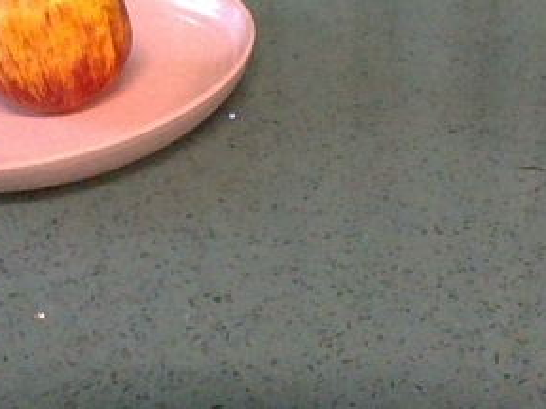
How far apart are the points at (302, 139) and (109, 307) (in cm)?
11.8
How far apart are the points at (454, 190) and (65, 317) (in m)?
0.154
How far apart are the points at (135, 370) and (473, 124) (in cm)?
18.5
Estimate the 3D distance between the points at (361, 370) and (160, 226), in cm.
10.4
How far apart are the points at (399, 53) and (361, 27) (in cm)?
4.2
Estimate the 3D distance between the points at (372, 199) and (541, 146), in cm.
8.5
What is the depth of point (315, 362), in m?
0.235
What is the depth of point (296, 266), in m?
0.270
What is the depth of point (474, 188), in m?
0.307
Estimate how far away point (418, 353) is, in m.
0.237
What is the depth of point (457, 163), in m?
0.321
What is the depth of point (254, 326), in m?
0.246
